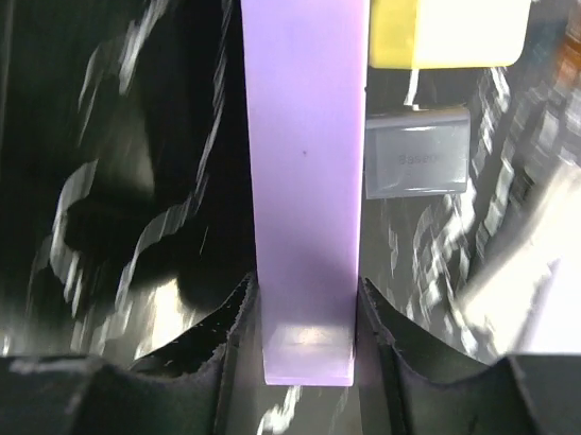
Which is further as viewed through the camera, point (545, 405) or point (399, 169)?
point (399, 169)

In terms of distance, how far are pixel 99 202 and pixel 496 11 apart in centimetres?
12.9

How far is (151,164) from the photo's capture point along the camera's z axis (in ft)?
0.441

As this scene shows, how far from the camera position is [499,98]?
26.3 centimetres

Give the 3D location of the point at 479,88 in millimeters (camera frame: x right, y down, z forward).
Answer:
(113, -77, 244)

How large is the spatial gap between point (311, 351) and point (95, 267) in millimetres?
75

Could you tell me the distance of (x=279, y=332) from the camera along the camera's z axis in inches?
5.42

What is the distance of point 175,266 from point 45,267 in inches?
1.59

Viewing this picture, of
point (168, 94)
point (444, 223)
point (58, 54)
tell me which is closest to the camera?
point (58, 54)

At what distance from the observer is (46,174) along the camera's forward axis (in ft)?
0.383

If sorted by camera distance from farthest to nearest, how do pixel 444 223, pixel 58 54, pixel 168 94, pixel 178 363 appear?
pixel 444 223 > pixel 168 94 > pixel 58 54 > pixel 178 363

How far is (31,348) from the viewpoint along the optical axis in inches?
4.98

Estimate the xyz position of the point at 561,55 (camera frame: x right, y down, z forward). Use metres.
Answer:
(0.204, -0.122, 0.304)

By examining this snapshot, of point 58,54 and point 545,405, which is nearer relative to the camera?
point 545,405

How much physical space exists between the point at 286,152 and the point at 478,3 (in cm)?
6.9

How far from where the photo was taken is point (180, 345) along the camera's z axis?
87 millimetres

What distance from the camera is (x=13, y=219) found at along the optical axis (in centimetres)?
11.5

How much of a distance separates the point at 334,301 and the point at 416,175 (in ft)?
0.167

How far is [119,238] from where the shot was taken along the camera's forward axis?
134 mm

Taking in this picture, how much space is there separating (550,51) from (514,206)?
4.59 inches

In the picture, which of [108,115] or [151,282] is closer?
[108,115]

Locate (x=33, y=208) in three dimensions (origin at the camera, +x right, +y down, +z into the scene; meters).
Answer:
(-0.070, -0.002, 0.117)

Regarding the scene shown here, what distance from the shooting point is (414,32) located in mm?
117
